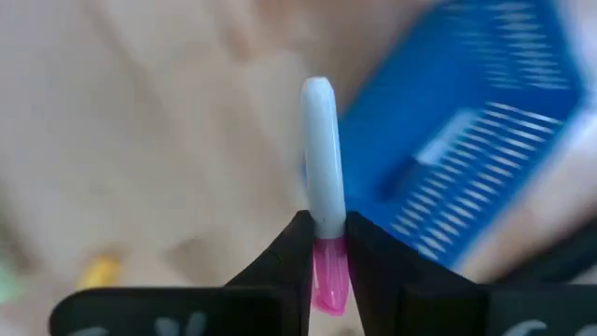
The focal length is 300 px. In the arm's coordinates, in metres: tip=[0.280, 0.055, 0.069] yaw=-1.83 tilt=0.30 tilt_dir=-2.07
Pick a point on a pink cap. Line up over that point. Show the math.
Pink cap: at (330, 273)
Where the gripper would land: (277, 145)
Error right in the picture ≈ -0.005 m (as if seen from straight overhead; perspective puts the point's pixel right of the landing spot)
Error up in the picture ≈ -0.010 m
Picture right, in the arm's axes = (cos(yaw), sin(yaw)) = (cos(-1.83), sin(-1.83)) = (-0.256, -0.967)
Picture up, in the arm's axes = (-sin(yaw), cos(yaw)) = (0.967, -0.256)
Move = error right × picture right + error up × picture up = -0.005 × (-0.256, -0.967) + (-0.010) × (0.967, -0.256) = (-0.008, 0.007) m
Target = tip + move = (0.280, 0.055) + (-0.008, 0.007) = (0.272, 0.062) m
Distance to move = √((-0.008)² + 0.007²) = 0.011 m
Already lined up (within 0.02 m)? 0.011 < 0.02, so yes
